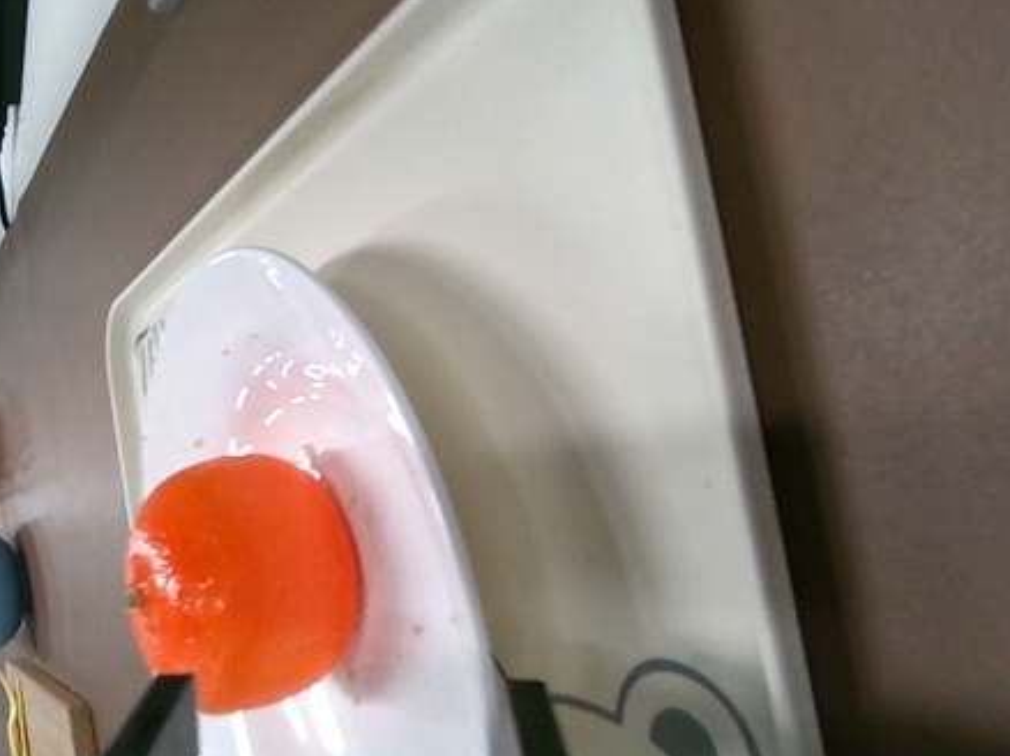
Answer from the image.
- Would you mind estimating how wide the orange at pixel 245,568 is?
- 6.3 centimetres.
